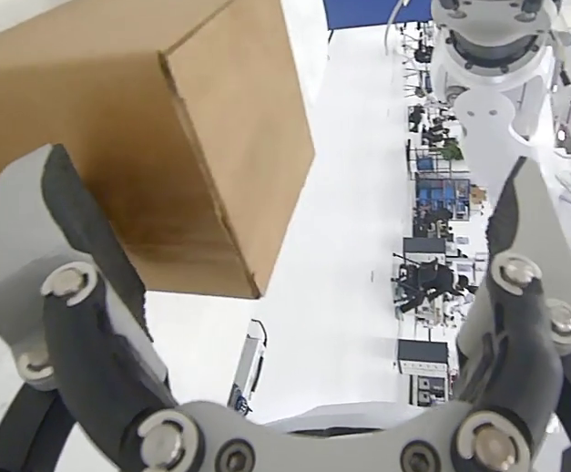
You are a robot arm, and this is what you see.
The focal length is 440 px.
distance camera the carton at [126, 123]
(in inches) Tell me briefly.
The depth of the carton at [126, 123] is 4.2 inches.

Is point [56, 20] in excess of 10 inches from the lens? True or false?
False.

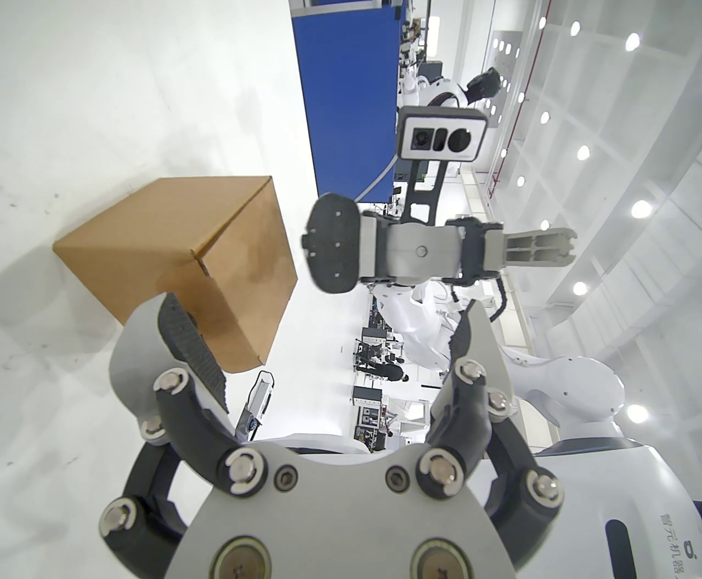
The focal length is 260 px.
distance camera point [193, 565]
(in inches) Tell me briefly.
The depth of point [193, 565] is 1.7 inches.

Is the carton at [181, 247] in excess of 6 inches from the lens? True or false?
False.

